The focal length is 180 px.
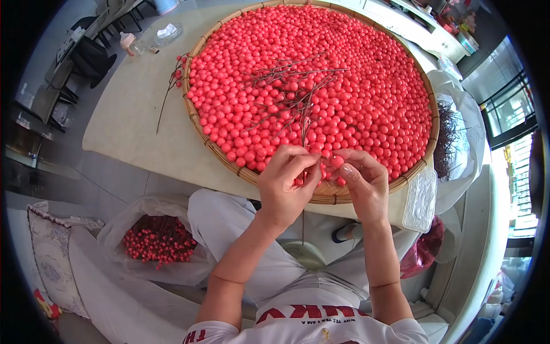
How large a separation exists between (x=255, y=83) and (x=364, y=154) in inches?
10.23

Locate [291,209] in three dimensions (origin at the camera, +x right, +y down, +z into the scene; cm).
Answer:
(2.3, 4.6, 22.0)

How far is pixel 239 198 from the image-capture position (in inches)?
15.25

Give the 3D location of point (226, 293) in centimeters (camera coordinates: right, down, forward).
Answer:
(-8.3, 21.3, 25.1)

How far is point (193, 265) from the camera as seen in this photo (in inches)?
23.44

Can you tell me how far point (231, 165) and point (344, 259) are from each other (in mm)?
492

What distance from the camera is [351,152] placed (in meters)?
0.210

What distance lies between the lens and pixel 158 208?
553 mm

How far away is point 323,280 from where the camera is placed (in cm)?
40.7

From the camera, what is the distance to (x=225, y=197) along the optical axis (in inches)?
14.55

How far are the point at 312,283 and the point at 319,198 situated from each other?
0.271 meters

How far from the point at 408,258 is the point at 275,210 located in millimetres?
759

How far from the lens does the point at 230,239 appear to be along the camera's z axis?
0.357 m

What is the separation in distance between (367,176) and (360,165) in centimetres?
2.0

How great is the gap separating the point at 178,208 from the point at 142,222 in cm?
29.8

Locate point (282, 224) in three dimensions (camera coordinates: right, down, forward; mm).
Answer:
(11, 68, 230)

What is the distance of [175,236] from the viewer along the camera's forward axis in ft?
2.158

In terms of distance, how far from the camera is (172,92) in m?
0.384
